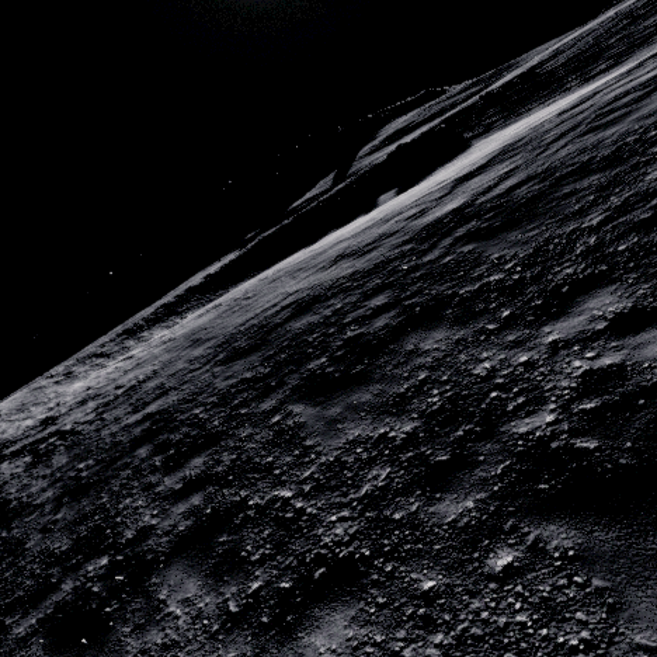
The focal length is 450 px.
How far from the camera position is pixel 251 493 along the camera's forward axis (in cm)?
533

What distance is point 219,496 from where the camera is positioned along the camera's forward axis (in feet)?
18.6

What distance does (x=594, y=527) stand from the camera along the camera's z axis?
108 inches

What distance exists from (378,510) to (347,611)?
91cm

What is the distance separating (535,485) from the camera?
325 cm

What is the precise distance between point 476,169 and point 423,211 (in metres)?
2.38

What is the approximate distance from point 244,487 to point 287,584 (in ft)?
5.99

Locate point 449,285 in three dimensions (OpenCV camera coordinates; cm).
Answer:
(192, -65, 703)

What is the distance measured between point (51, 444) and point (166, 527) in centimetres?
886

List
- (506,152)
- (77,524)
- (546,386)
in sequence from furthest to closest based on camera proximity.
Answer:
(506,152)
(77,524)
(546,386)

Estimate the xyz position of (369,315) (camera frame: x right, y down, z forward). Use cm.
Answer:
(74, -20, 783)

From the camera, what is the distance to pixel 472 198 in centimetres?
1025

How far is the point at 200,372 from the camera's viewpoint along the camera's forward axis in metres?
10.7

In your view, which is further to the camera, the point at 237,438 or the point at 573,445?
the point at 237,438

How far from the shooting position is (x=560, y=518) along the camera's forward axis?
2923 mm

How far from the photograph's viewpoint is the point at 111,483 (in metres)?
7.99

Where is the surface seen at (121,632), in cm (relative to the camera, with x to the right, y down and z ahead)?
(-214, 316, 455)

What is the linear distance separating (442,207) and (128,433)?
8.91 meters

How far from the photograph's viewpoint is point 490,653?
2498 millimetres

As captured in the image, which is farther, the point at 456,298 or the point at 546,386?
the point at 456,298

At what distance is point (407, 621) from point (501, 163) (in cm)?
1145

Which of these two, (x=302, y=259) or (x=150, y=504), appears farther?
(x=302, y=259)

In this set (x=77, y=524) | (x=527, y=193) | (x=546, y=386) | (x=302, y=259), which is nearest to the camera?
(x=546, y=386)
